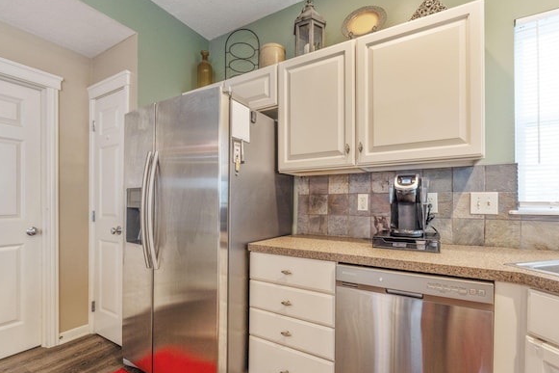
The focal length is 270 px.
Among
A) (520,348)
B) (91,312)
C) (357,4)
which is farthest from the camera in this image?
(91,312)

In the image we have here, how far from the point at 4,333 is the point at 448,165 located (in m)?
3.26

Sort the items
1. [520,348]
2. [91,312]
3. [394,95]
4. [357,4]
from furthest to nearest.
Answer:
[91,312] → [357,4] → [394,95] → [520,348]

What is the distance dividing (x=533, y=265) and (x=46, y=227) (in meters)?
3.08

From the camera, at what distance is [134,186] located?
1.81m

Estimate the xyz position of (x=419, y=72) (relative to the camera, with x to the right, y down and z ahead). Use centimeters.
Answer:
(73, -59, 141)

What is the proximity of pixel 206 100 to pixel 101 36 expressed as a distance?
1.45 m

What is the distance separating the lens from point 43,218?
2.16 metres

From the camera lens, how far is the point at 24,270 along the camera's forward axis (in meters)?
2.08

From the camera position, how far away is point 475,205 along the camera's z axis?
1.52 metres

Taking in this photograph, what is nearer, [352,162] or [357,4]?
[352,162]

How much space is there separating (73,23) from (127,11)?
404 mm

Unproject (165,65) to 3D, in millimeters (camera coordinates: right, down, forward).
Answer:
(-995, -1052, 2374)

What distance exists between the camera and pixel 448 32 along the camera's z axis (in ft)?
4.43

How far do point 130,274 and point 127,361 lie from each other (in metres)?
0.67

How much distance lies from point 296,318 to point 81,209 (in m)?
2.13

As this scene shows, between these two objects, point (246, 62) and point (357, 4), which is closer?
point (357, 4)

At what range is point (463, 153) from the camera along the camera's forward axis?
130 cm

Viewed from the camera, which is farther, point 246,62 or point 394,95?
point 246,62

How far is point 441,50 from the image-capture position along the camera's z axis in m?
1.36

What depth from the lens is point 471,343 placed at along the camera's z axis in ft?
3.38

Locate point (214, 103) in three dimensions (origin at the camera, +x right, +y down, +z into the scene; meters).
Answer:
(-0.35, -0.45, 1.47)

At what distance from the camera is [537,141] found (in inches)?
56.2
